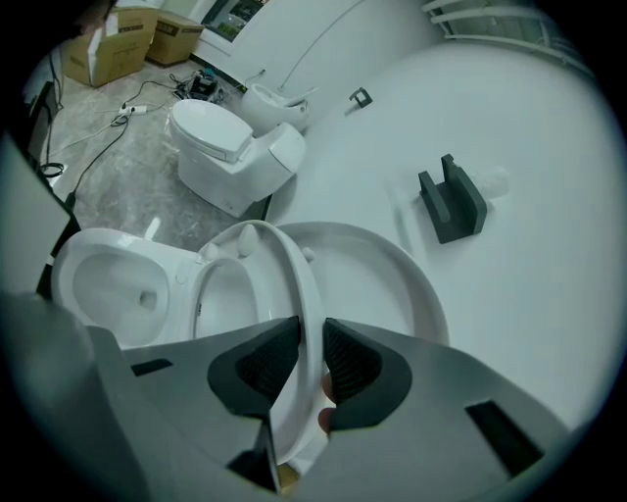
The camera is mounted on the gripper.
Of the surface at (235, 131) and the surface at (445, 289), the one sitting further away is the surface at (235, 131).
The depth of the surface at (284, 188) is 107 cm.
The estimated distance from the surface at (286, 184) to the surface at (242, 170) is 51 cm.
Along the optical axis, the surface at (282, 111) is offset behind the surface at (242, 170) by 47 cm.
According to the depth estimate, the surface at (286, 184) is 108 cm from the camera.
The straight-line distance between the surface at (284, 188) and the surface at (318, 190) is 46 cm.
